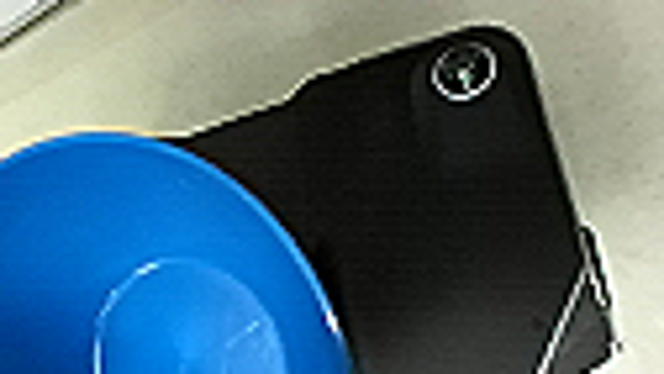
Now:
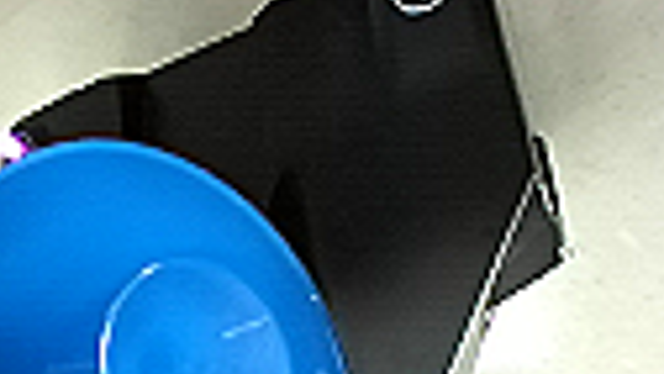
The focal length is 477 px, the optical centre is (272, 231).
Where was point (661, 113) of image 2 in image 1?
out of view
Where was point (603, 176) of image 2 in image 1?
[645, 266]
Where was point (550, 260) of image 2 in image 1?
[602, 354]
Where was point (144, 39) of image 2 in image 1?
[181, 105]
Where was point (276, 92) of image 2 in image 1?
[314, 165]
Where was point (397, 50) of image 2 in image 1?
[440, 132]
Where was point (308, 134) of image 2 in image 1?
[345, 209]
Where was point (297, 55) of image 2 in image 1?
[337, 131]
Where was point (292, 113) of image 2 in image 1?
[330, 187]
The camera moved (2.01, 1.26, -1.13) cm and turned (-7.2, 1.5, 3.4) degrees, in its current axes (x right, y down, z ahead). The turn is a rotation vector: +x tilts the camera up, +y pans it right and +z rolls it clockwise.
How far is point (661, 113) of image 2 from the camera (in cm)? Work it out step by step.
Same point in image 1: out of view, so can't triangulate
Depth by eye ~ 57.6 cm
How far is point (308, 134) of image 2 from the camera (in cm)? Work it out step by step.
Same point in image 1: (345, 209)
Lens distortion: small
Corrected for the turn = (345, 209) rotated by (7.2, -1.5, -3.4) degrees = (330, 144)
Shift in x = 330 - 308 = 22 px
Pixels from centre = 330 - 272 = 58 px
Depth = (focal length * move right - pixels from centre * move ahead) / shift = (477 * 2.01 - 58 * (-1.13)) / 22 = (958.77 - (-65.54)) / 22 = 1024.31 / 22 = 46.6 cm
